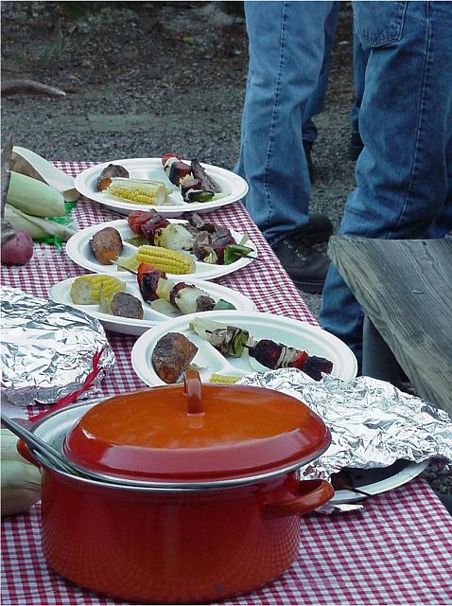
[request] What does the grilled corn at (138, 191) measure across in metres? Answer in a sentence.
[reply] That'd be about 0.04 metres.
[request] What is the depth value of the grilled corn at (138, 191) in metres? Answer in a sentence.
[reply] The depth is 2.38 metres.
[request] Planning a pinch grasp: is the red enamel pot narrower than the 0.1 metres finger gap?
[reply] No.
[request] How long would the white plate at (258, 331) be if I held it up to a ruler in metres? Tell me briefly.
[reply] Around 0.25 metres, longest side.
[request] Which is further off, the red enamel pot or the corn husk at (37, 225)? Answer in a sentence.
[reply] That would be the corn husk.
